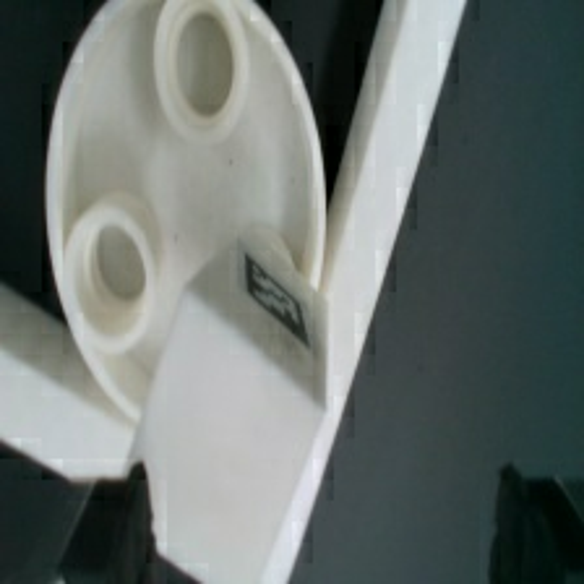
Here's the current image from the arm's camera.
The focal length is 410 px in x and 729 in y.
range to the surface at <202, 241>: 17.4 cm
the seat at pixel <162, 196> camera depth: 16.8 cm
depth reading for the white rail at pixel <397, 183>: 16.1 cm
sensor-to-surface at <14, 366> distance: 15.3 cm
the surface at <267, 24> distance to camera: 14.5 cm
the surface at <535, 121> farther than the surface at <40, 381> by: 4.2 cm
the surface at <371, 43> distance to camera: 18.1 cm
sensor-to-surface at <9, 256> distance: 17.5 cm
